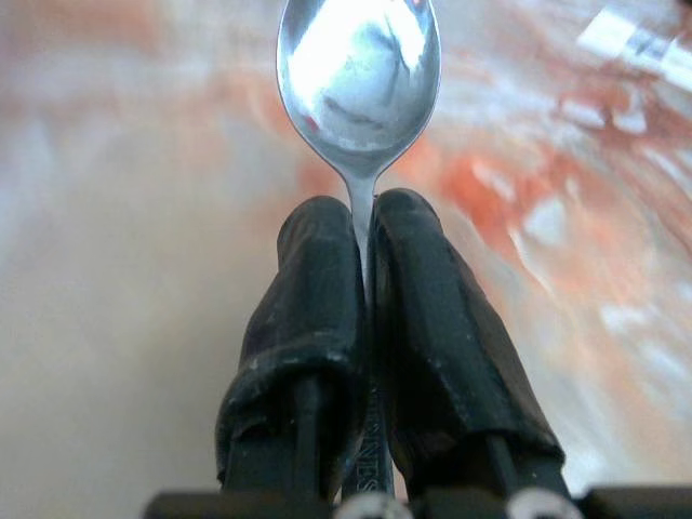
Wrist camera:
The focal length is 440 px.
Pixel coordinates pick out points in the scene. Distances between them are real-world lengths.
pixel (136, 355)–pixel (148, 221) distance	2 in
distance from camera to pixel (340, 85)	4 in
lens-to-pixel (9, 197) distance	6 in
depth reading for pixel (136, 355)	5 in
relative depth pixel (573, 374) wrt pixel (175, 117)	-2 in
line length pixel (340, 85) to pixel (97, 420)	4 in
